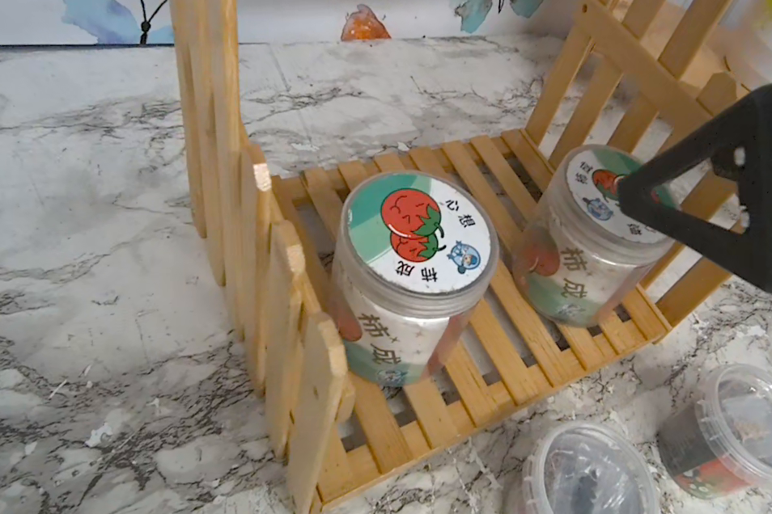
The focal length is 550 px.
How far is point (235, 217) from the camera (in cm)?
24.6
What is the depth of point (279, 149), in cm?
43.0
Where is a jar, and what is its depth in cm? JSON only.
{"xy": [415, 260], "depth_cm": 26.4}
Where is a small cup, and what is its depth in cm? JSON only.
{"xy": [733, 442], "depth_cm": 30.6}
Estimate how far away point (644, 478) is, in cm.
28.1
